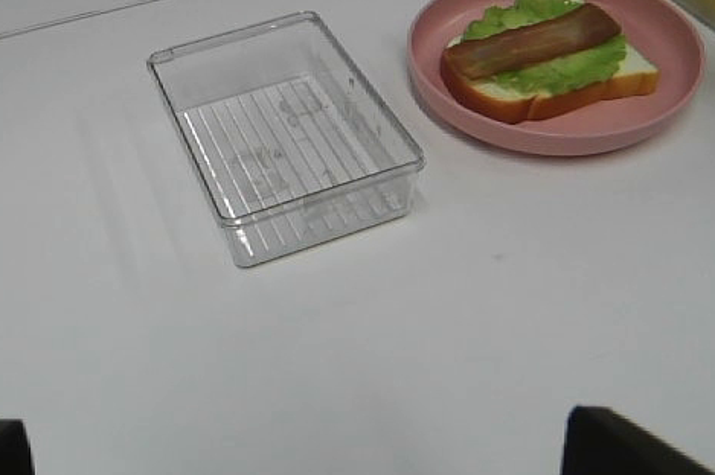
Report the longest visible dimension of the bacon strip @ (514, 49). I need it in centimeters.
12.6 cm.
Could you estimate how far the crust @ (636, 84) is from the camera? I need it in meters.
0.541 m.
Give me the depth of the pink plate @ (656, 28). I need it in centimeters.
57.6 cm.
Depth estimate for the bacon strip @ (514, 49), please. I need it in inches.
21.5 in.
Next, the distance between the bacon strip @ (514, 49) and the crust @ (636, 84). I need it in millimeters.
89 mm.
